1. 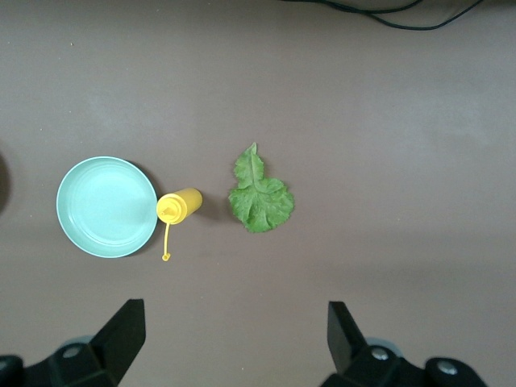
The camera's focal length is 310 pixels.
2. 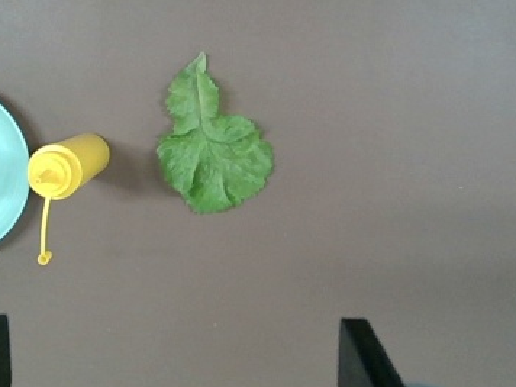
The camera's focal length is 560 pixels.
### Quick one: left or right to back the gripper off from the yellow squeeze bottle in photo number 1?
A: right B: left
A

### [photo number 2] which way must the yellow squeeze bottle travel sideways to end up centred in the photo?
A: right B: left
A

